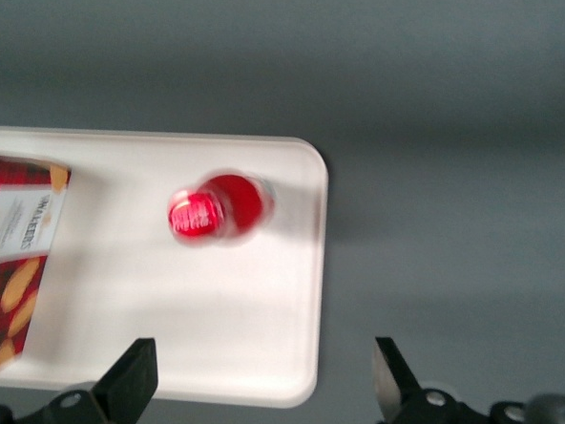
What's the camera depth reading for pixel [172, 106]? Reply in plain English.
Somewhere near 38.1 centimeters.
Along the viewing direction, how far away is pixel [29, 407]? Reply in plain English.
Around 38.3 centimeters.
What's the distance from my viewpoint to the tray at [214, 314]? Reply in plain English.
I'd estimate 37.3 centimeters.
How far apart are pixel [52, 388] and the tray at [214, 314] in real space, point to point? Reply in plain English.
Roughly 18.8 centimeters.
